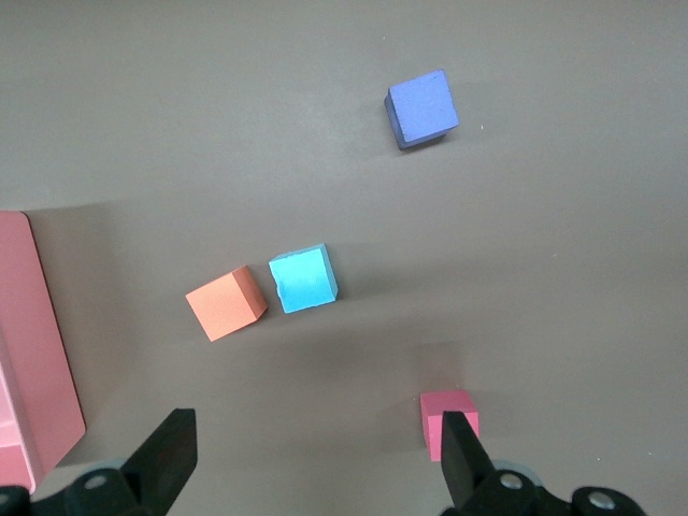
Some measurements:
Holding the camera still, in which sideways direction must the orange block at (226, 305) be moved to be centred in the image?
right
Keeping the blue block at (419, 104) where it is, which way must the sky-blue block at (302, 273) be moved to reach it, right or left?
right
is a 6 inches opening between the fingers wide enough for the orange block at (226, 305)? (Y/N)
Y
Relative to the blue block at (419, 104), is the pink bin at (41, 419) on the left or the right in the image?
left
With respect to the orange block at (226, 305), does the blue block at (419, 104) appear down or up in the frame?
up
